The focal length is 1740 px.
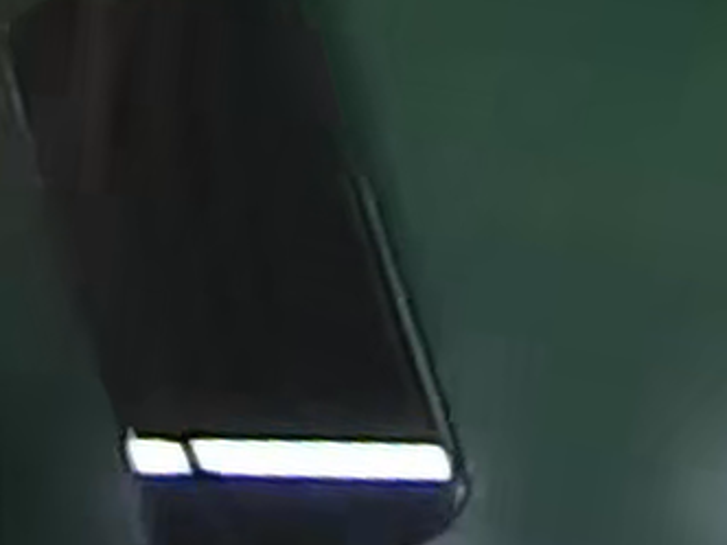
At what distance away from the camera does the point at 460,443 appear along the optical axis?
432 millimetres

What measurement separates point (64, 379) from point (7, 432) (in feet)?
0.066

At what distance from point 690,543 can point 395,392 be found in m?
0.081

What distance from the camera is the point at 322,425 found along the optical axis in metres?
0.433

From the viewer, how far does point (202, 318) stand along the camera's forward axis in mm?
427

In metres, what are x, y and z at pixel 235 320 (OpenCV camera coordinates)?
(-0.032, 0.012, 0.427)

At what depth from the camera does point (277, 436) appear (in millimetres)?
432

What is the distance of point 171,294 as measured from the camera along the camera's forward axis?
0.426 m

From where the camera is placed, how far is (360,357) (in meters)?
0.432

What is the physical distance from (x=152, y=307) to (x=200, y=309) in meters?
0.012

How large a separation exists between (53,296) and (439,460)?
0.105 m

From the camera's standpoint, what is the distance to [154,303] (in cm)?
42.6

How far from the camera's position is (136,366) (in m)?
0.428

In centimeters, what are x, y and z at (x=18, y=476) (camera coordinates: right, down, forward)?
(-8.8, 5.2, 43.7)

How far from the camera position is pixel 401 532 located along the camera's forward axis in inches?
17.13

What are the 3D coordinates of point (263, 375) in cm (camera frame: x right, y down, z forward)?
(-2.5, 2.5, 43.0)
